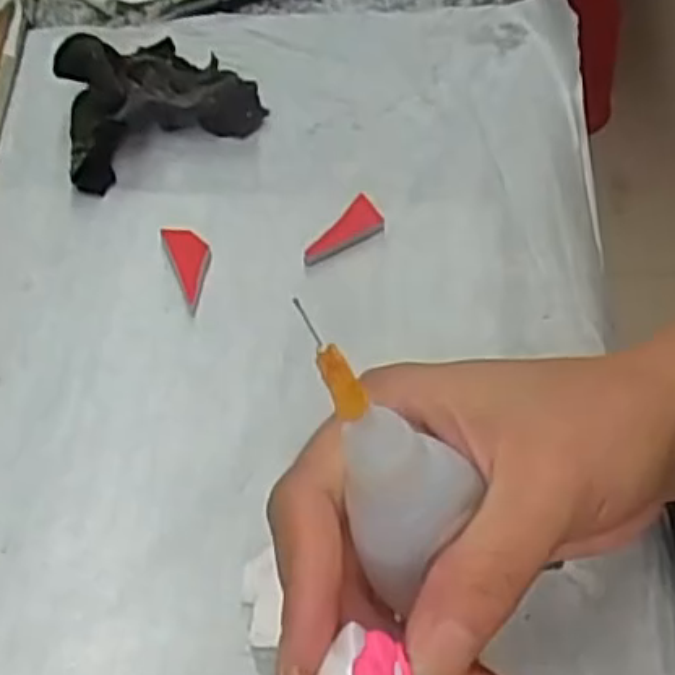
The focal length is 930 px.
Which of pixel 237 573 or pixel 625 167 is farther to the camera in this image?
pixel 625 167

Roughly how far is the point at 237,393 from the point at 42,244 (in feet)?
0.352

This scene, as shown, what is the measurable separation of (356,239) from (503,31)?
137 millimetres

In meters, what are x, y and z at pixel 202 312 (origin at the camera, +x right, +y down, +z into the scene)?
(-0.049, -0.009, 0.335)

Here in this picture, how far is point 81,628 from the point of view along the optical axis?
271mm

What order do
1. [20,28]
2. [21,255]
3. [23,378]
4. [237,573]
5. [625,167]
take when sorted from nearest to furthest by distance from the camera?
1. [237,573]
2. [23,378]
3. [21,255]
4. [20,28]
5. [625,167]

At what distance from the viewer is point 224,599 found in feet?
0.897

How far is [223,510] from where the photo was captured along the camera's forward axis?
0.956ft

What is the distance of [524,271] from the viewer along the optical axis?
0.343 metres

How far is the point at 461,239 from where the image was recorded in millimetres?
350

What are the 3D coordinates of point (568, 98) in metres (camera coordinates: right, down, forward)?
(0.095, -0.099, 0.397)

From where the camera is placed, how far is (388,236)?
350 millimetres

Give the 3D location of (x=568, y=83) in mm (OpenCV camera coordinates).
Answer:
(96, -105, 400)

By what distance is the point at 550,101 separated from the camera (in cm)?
39.7

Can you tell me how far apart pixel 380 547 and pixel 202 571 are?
107 millimetres

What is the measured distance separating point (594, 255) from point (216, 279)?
0.140 metres

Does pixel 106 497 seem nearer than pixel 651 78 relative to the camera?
Yes

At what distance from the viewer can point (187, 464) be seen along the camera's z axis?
0.993 ft

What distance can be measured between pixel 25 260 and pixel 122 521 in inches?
4.80

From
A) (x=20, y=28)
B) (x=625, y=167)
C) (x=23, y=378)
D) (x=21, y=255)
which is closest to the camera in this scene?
(x=23, y=378)

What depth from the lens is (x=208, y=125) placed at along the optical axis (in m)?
0.389

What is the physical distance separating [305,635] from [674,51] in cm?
143.4

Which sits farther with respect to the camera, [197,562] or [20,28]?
[20,28]
